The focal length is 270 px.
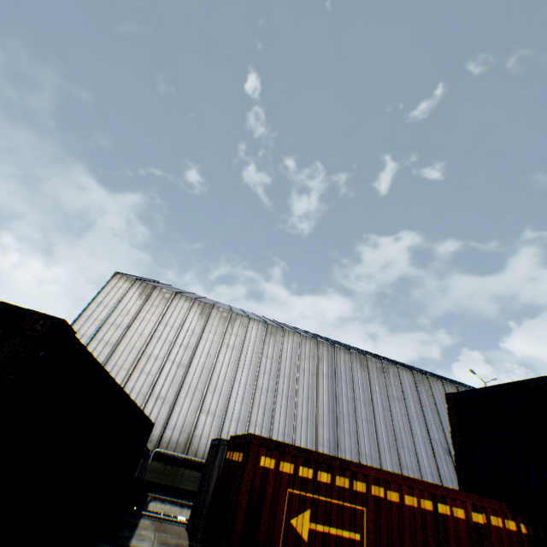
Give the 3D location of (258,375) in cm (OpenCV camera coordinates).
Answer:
(-99, 673, 1802)

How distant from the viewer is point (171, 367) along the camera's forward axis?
1645 cm

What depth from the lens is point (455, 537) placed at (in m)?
6.27

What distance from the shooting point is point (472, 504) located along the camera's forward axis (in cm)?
675

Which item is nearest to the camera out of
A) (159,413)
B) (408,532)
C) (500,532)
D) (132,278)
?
(408,532)

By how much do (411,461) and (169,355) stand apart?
16.9 metres

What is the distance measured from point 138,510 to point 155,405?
4.95m

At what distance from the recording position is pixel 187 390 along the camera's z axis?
52.2 feet

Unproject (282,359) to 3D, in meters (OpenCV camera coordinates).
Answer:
(0.64, 6.11, 19.47)

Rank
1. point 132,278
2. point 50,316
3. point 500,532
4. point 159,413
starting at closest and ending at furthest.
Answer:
1. point 50,316
2. point 500,532
3. point 159,413
4. point 132,278

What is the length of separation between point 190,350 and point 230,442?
417 inches

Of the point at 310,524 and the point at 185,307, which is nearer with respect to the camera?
the point at 310,524

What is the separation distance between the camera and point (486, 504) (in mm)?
6820

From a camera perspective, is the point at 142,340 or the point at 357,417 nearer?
the point at 142,340

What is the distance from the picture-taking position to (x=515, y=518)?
22.6 feet

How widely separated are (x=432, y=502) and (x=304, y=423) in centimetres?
1124

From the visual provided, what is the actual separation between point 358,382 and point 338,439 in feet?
15.5

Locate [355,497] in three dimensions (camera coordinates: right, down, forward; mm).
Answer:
(1813, 4964, 6074)

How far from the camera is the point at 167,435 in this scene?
555 inches

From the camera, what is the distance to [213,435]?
14.8 meters

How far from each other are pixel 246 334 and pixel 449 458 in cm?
1618

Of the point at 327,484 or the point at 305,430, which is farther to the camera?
the point at 305,430

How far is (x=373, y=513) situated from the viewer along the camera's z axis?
600 cm
